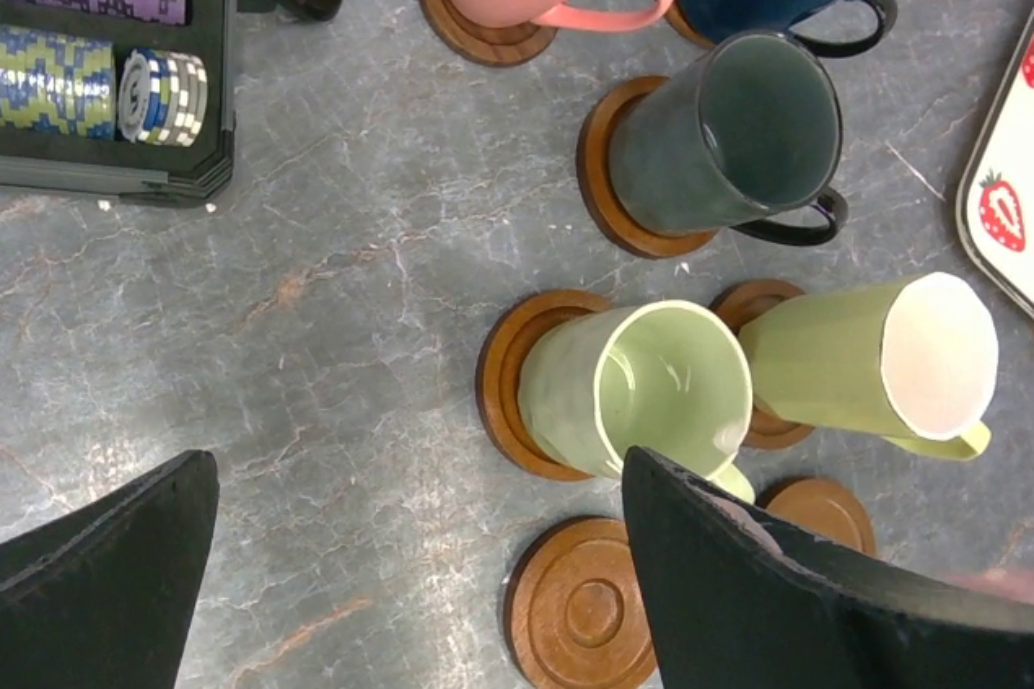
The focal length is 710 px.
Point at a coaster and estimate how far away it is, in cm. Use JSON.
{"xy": [573, 608], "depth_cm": 40.6}
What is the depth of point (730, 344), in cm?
33.1
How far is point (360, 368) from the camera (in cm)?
37.5
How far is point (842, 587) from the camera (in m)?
0.077
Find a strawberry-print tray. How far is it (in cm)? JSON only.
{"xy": [1029, 201], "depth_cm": 54.3}
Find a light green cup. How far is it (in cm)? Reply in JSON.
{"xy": [635, 373], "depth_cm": 39.9}
